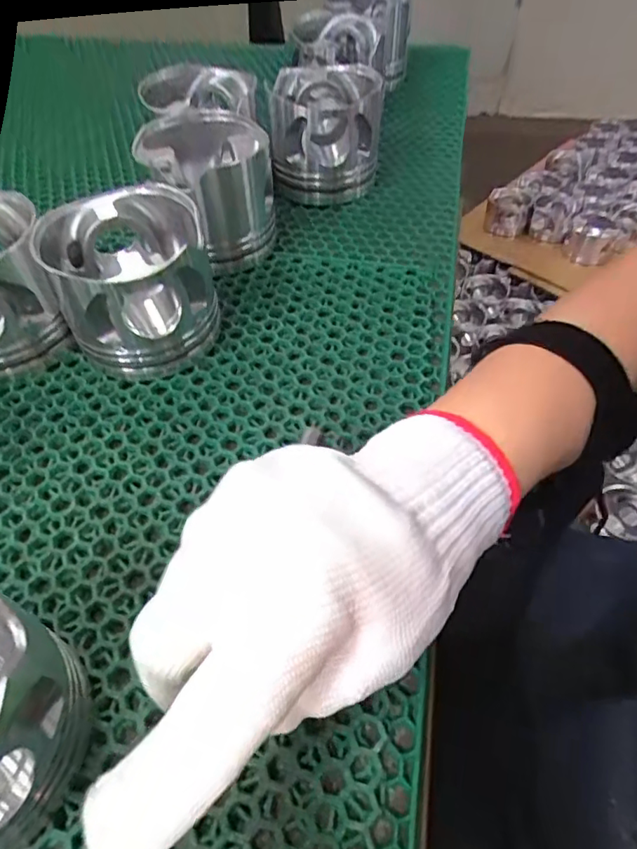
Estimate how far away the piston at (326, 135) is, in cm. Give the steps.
Opposite edges: (326, 66), (326, 206)
Actual span ≈ 11.0 cm
Apparent span = 206 − 66 = 140 px
Focal length ≈ 550 px
Depth = focal length × actual span / apparent span = 550 × 11.0 / 140 = 43.2 cm
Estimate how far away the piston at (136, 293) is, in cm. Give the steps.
Opposite edges: (103, 193), (154, 377)
Actual span ≈ 11.3 cm
Apparent span = √((154 − 103)² + (377 − 193)²) = 191 px
Depth = focal length × actual span / apparent span = 550 × 11.3 / 191 = 32.5 cm
